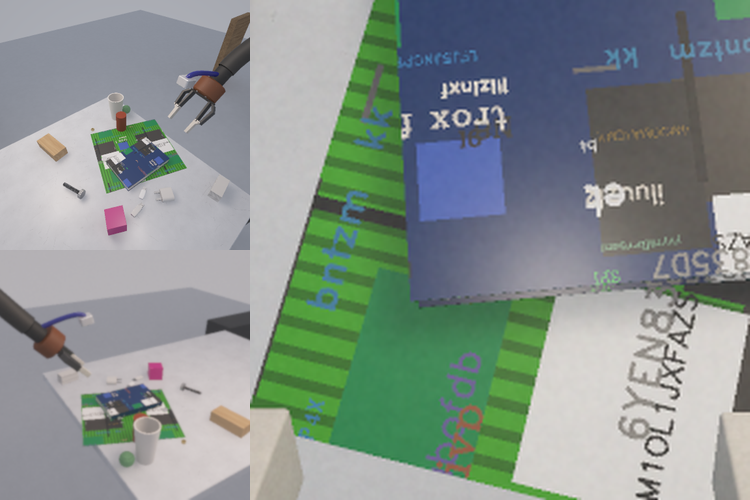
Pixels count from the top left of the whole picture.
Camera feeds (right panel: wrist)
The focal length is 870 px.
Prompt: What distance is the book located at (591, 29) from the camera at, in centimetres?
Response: approximately 27.9 centimetres

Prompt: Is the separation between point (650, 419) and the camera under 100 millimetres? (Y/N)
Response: N

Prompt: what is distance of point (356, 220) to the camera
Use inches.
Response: approximately 11.5 inches

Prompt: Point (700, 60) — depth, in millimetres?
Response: approximately 275 millimetres

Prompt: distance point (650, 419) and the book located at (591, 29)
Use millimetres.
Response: approximately 126 millimetres

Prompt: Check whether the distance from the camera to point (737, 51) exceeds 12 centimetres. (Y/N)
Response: Y

